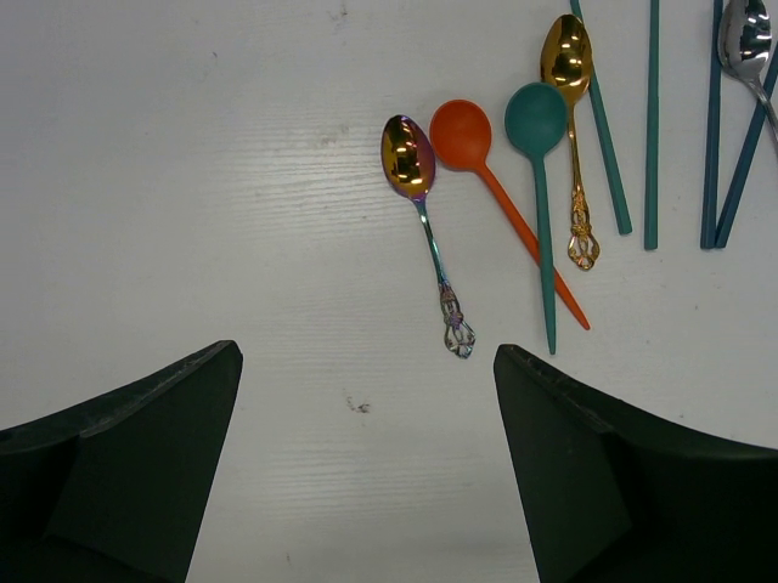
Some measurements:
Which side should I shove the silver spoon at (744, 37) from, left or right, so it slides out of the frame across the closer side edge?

left

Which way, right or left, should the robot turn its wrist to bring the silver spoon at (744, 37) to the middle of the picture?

right

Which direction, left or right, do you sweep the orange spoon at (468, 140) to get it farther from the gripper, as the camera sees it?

right

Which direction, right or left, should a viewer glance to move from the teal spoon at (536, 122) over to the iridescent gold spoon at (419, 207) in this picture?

left

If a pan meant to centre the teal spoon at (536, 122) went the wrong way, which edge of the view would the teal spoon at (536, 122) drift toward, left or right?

right

